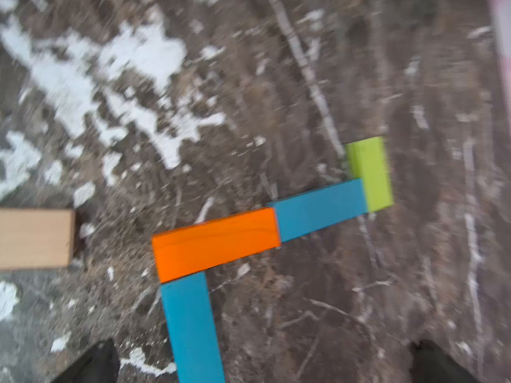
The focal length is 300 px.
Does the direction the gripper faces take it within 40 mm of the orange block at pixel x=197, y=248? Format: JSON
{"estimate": false}
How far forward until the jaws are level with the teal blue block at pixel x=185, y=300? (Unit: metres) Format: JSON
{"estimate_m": 0.085}
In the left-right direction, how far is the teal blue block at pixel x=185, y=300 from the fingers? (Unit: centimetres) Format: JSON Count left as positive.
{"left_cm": 5.2}
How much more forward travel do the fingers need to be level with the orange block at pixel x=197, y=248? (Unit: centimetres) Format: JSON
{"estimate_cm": 10.3}
